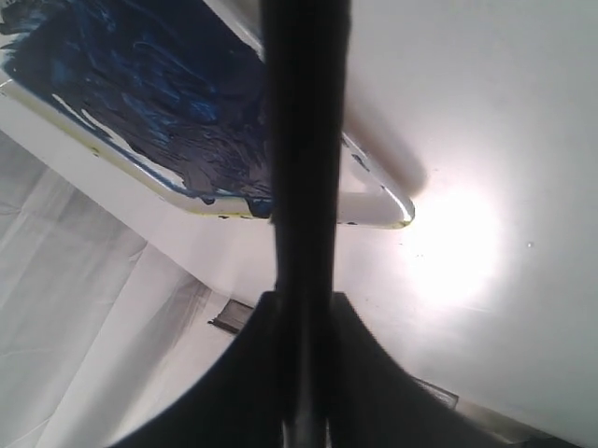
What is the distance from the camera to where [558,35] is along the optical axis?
0.121 metres

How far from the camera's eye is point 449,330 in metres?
0.418

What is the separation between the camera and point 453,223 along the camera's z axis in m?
0.238

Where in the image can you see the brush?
[301, 140]

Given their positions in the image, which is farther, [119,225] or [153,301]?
[153,301]

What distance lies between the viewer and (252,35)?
15.5 cm

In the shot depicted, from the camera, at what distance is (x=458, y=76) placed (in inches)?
5.82

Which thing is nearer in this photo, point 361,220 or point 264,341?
point 264,341

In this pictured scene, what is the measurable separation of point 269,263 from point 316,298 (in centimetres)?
41.7

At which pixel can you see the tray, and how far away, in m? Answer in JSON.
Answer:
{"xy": [374, 206], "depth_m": 0.246}

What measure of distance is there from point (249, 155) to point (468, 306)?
20.1cm

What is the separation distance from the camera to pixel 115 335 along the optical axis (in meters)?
0.867

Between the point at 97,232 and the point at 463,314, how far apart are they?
0.598m

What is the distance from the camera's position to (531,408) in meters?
0.555

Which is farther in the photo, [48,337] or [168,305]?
[168,305]

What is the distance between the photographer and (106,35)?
21.7cm

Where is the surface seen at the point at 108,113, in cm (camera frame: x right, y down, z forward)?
(-12.5, -5.9, 30.5)

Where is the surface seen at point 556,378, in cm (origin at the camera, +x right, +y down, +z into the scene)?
(22.1, 15.1, 39.8)

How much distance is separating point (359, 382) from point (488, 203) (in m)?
0.156
